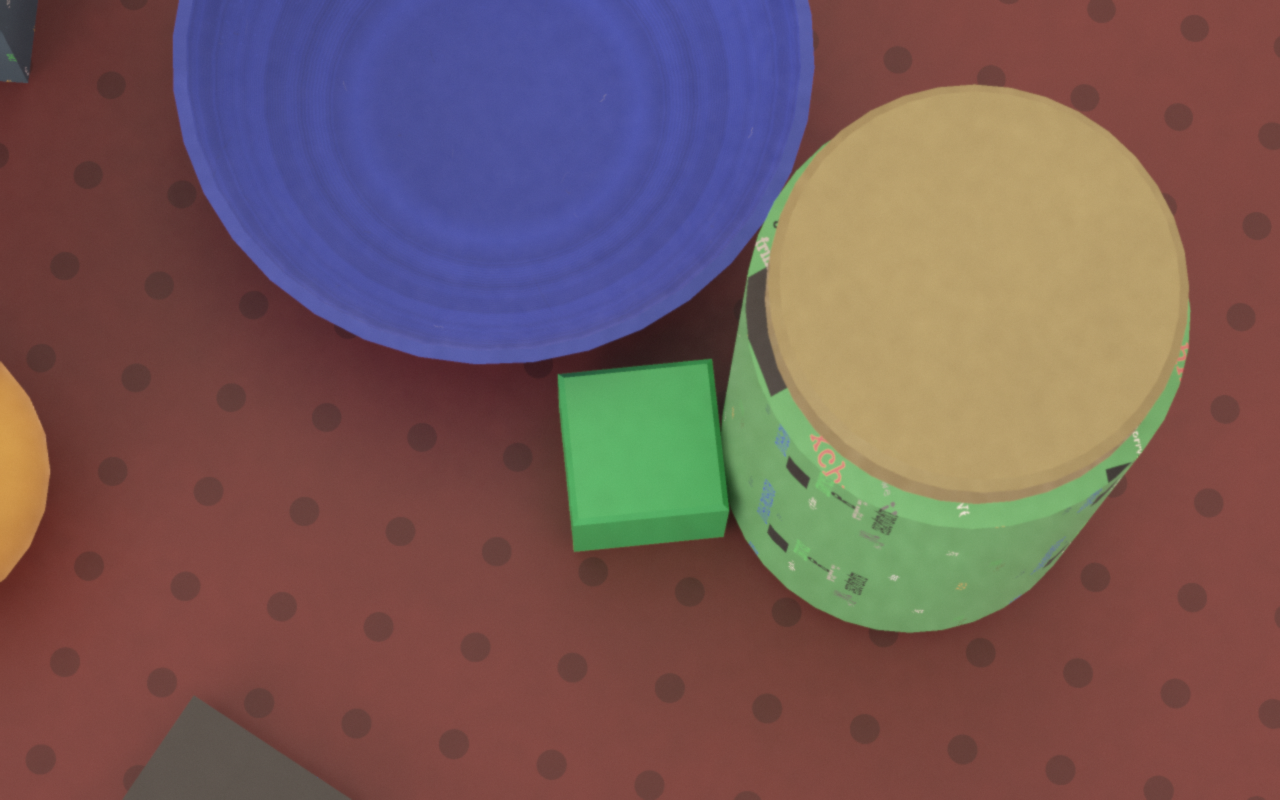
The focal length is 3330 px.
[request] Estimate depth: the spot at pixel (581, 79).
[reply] Around 0.782m
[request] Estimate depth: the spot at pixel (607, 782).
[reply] Around 0.749m
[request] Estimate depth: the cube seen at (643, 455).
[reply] Around 0.731m
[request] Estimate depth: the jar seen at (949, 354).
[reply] Around 0.615m
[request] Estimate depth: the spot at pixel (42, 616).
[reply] Around 0.756m
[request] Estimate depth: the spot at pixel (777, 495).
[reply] Around 0.683m
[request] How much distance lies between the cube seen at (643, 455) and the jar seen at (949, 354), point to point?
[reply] Around 0.131m
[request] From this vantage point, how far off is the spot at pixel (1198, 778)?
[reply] Around 0.752m
